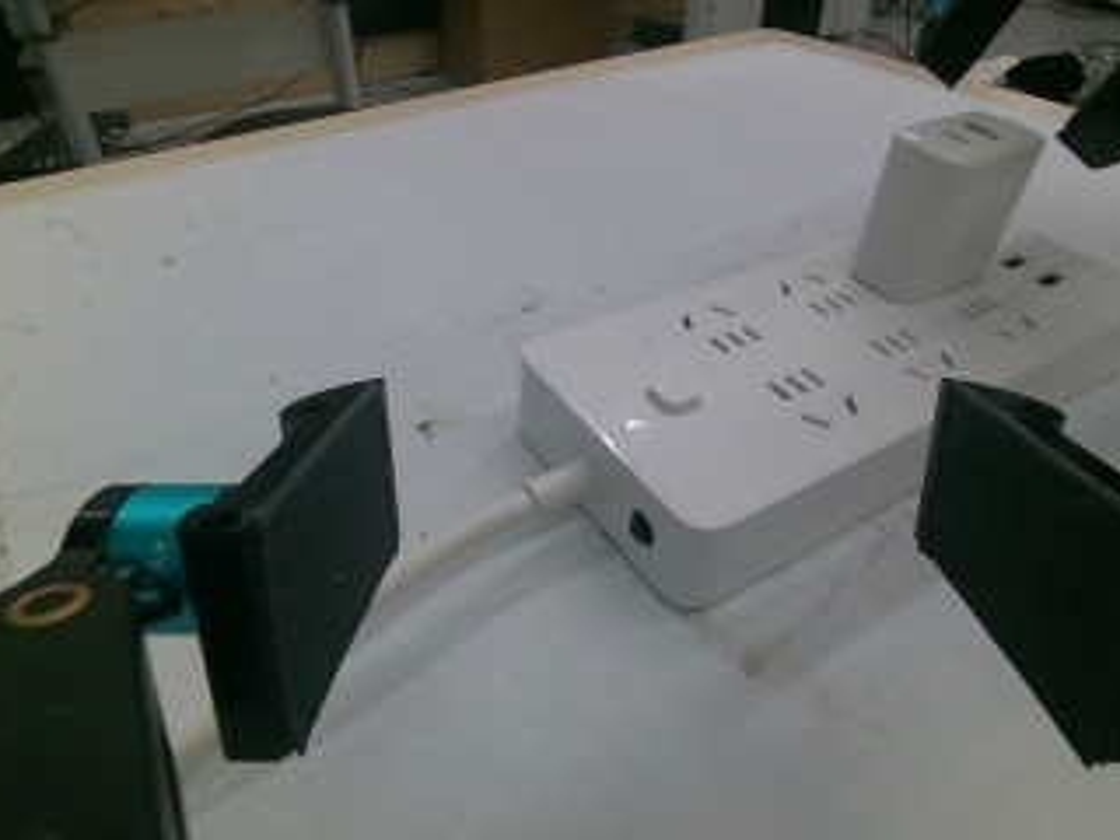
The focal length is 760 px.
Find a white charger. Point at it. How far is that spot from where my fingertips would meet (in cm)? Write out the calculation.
Where the fingertips would meet: at (656, 470), depth ≈ 11.4 cm
White charger: at (960, 159), depth ≈ 22.1 cm
Ahead = object depth - fingertip depth = 22.1 - 11.4 = 10.7 cm
Right of the fingertips ≈ 9.8 cm
Down from the fingertips ≈ -8.4 cm
Straight-line distance = √(ahead² + right² + down²) = √(10.7² + 9.8² + (-8.4)²) = 16.8 cm
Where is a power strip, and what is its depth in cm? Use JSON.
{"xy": [736, 397], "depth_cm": 20.5}
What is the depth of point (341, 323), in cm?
27.7
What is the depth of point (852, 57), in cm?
59.7
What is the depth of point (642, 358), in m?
0.22
